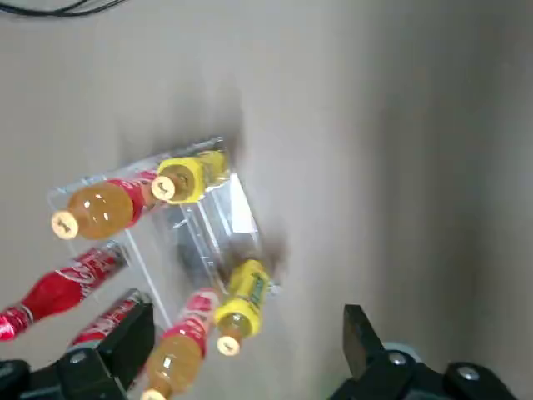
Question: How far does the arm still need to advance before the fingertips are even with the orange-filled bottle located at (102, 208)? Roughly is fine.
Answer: 0.20 m

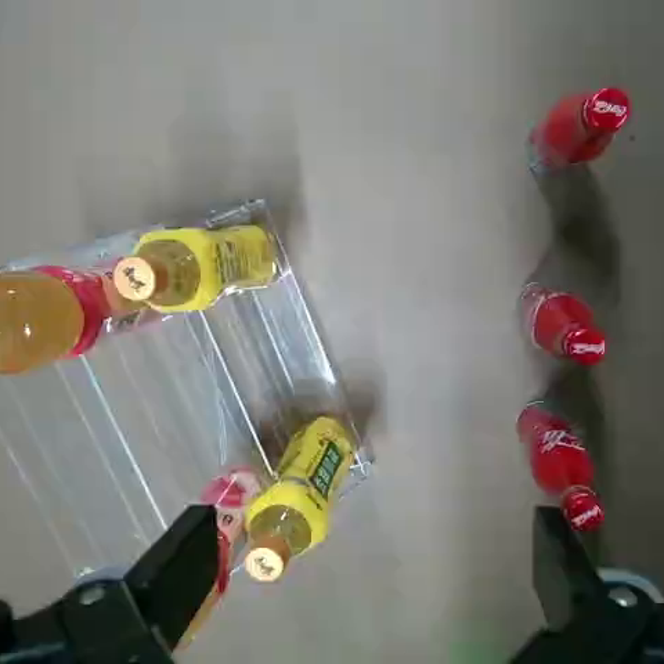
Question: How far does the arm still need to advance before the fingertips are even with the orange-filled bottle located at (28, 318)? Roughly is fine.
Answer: 0.17 m

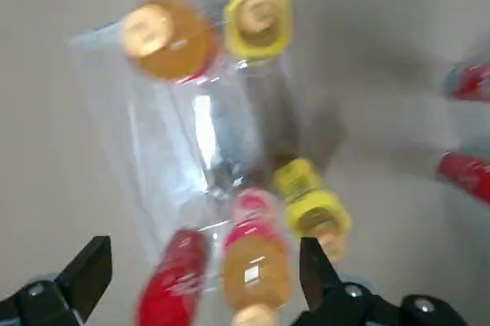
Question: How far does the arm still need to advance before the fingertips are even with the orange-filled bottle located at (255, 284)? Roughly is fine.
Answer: 0.10 m

